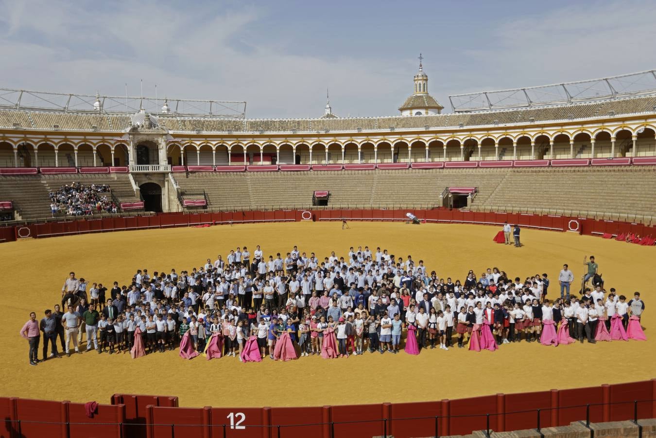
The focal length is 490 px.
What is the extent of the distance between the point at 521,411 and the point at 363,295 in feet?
23.1

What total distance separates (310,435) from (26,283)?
57.8 ft

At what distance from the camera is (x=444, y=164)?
5144 cm

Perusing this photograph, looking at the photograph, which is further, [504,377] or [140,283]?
[140,283]

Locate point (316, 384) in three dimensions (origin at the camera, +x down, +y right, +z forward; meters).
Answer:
(3.82, -0.27, 11.21)

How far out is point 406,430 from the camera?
28.4 feet

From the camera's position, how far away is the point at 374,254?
2561cm

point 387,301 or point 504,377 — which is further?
point 387,301

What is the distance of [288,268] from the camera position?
19.4 meters

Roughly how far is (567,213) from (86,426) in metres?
35.5

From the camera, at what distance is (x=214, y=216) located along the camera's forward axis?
4194 centimetres

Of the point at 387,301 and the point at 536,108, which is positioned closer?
the point at 387,301

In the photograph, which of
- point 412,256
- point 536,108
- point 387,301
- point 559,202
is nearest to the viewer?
point 387,301

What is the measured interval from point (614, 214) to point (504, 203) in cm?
988

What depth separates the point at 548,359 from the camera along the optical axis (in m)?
12.3

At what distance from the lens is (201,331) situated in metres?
13.0

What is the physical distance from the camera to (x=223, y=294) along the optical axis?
616 inches

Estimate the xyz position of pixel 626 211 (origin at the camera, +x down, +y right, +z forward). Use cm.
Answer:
(-52, 2055, 3350)

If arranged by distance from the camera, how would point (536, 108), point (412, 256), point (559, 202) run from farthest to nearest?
1. point (536, 108)
2. point (559, 202)
3. point (412, 256)

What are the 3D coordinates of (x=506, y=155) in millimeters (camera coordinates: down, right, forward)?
(-7049, 19798, 54031)

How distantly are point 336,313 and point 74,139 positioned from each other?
4572 centimetres

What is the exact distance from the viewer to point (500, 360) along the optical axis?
12320 mm

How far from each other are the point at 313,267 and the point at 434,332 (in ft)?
20.0
